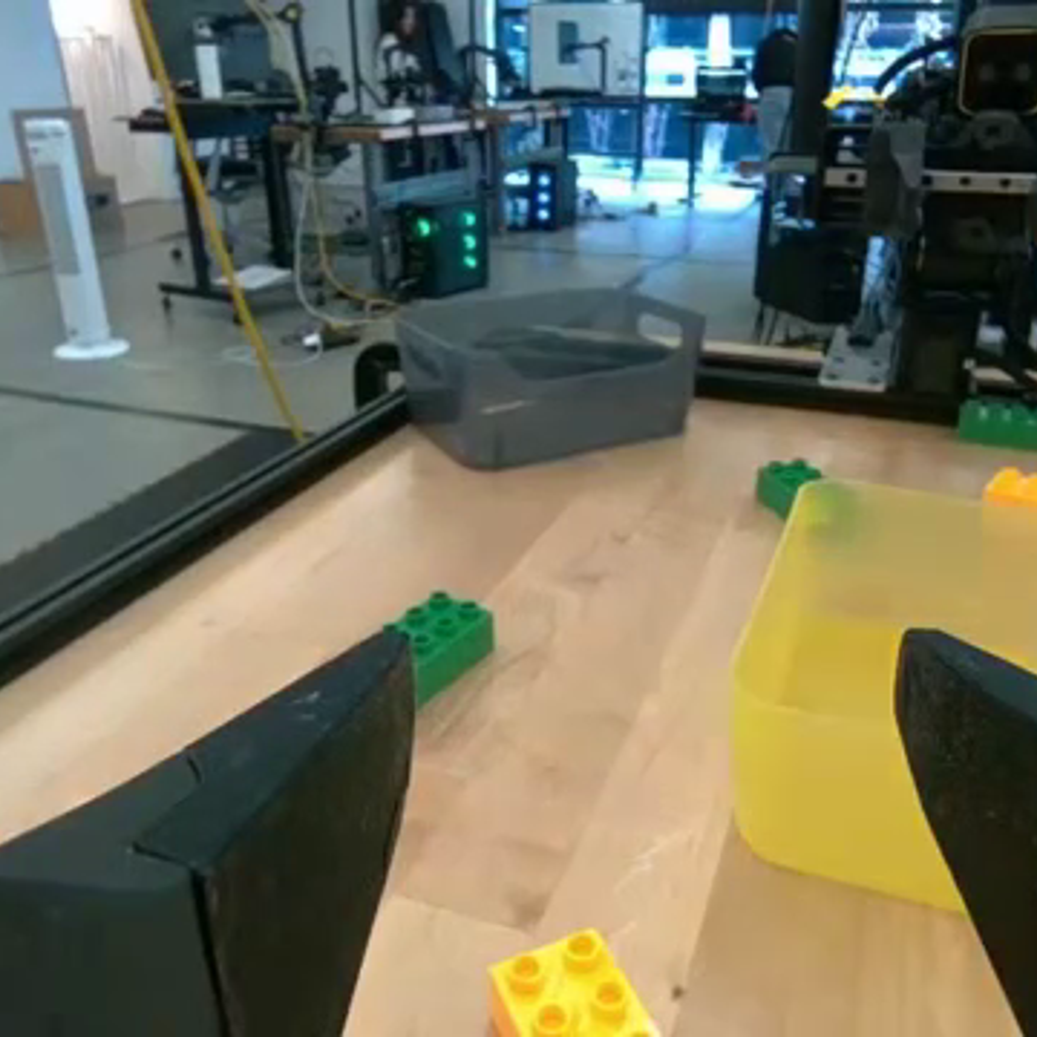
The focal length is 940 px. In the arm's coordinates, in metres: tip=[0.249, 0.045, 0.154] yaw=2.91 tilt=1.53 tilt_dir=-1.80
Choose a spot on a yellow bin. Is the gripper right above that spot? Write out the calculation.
Yellow bin: pixel (903, 560)
Spot straight below the gripper: below the picture
Gap right in the picture ≈ 0.136 m
Gap up in the picture ≈ 0.284 m
Picture right, in the arm's axes = (cos(yaw), sin(yaw)) = (cos(2.91), sin(2.91)) = (-0.973, 0.230)
Picture up, in the arm's axes = (-sin(yaw), cos(yaw)) = (-0.230, -0.973)
Move = gap right * picture right + gap up * picture up = 0.136 * (-0.973, 0.230) + 0.284 * (-0.230, -0.973) = (-0.198, -0.245) m
New position = tip + move = (0.249, 0.045) + (-0.198, -0.245) = (0.051, -0.200) m
Distance to move = sqrt((-0.198)^2 + (-0.245)^2) = 0.315 m
Lined up (within 0.02 m)? 0.315 >= 0.02, so no
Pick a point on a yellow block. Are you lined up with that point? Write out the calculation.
Yellow block: pixel (563, 995)
Spot straight below the gripper: below the picture
Gap right in the picture ≈ -0.011 m
Gap up in the picture ≈ 0.073 m
Picture right, in the arm's axes = (cos(yaw), sin(yaw)) = (cos(2.91), sin(2.91)) = (-0.973, 0.230)
Picture up, in the arm's axes = (-sin(yaw), cos(yaw)) = (-0.230, -0.973)
Move = gap right * picture right + gap up * picture up = -0.011 * (-0.973, 0.230) + 0.073 * (-0.230, -0.973) = (-0.006, -0.074) m
New position = tip + move = (0.249, 0.045) + (-0.006, -0.074) = (0.243, -0.029) m
Distance to move = sqrt((-0.006)^2 + (-0.074)^2) = 0.074 m
Lined up (within 0.02 m)? 0.074 >= 0.02, so no
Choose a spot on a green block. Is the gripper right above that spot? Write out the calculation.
Green block: pixel (447, 629)
Spot straight below the gripper: below the picture
Gap right in the picture ≈ -0.062 m
Gap up in the picture ≈ 0.250 m
Picture right, in the arm's axes = (cos(yaw), sin(yaw)) = (cos(2.91), sin(2.91)) = (-0.973, 0.230)
Picture up, in the arm's axes = (-sin(yaw), cos(yaw)) = (-0.230, -0.973)
Move = gap right * picture right + gap up * picture up = -0.062 * (-0.973, 0.230) + 0.250 * (-0.230, -0.973) = (0.003, -0.258) m
New position = tip + move = (0.249, 0.045) + (0.003, -0.258) = (0.252, -0.213) m
Distance to move = sqrt(0.003^2 + (-0.258)^2) = 0.258 m
Lined up (within 0.02 m)? 0.258 >= 0.02, so no
